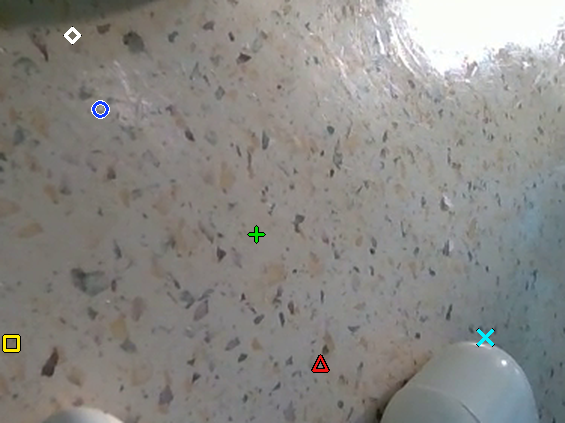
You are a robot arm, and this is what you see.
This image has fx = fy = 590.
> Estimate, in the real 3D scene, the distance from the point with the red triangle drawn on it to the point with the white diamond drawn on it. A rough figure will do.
around 3 inches
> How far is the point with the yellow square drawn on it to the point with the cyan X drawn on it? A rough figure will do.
around 5 inches
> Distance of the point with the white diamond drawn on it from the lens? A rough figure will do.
around 3 inches
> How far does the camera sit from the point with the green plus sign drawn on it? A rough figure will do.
around 4 inches
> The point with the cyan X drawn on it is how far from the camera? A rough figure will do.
around 7 inches
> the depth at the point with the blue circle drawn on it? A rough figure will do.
around 3 inches
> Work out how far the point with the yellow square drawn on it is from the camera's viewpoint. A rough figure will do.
around 3 inches
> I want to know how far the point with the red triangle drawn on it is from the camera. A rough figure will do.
around 5 inches
